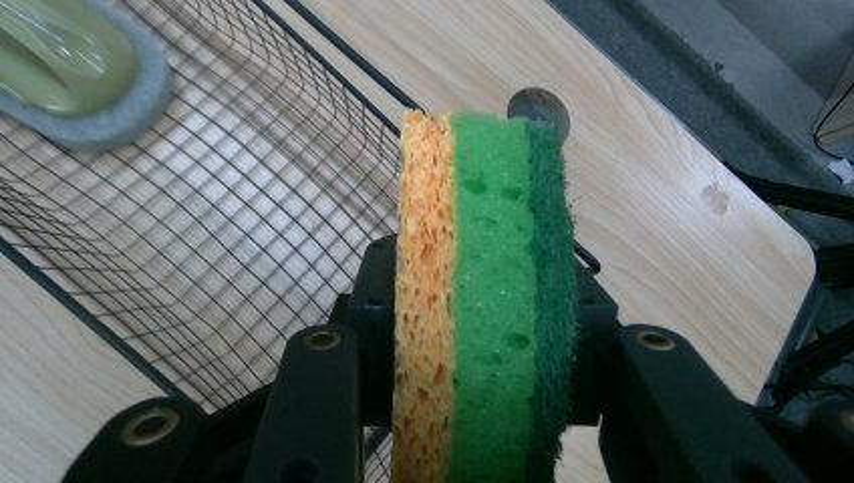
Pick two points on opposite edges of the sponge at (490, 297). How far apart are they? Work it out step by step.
Actual span ~ 2.7 cm
Edges: (395, 296), (572, 299)
Span in pixels = sqrt((572 - 395)**2 + (299 - 296)**2) = 177 px
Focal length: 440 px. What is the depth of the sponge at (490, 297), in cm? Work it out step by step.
Distance = focal length * actual span / span in pixels = 440 * 2.7 / 177 = 6.7 cm
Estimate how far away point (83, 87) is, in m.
0.219
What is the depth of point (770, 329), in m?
0.321
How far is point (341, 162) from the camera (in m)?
0.276
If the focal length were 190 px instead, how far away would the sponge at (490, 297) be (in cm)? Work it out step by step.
Distance = focal length * actual span / span in pixels = 190 * 2.7 / 177 = 2.9 cm
